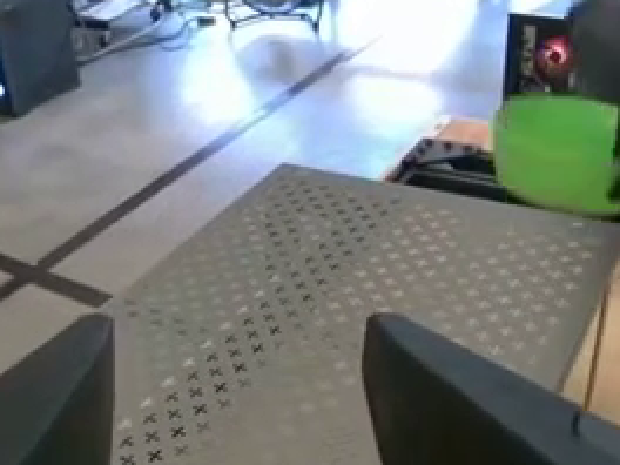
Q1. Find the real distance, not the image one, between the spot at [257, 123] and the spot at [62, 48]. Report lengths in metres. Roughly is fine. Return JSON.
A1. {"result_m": 1.15}

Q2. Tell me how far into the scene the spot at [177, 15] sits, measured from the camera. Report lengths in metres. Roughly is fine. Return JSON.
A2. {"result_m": 4.41}

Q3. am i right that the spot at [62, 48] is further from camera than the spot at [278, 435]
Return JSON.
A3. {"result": true}

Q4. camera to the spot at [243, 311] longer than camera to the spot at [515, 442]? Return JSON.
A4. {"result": true}

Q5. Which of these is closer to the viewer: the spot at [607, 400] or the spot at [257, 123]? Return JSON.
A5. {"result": "spot at [607, 400]"}

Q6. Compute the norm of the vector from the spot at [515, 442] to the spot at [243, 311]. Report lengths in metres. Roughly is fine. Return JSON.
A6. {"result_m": 0.32}

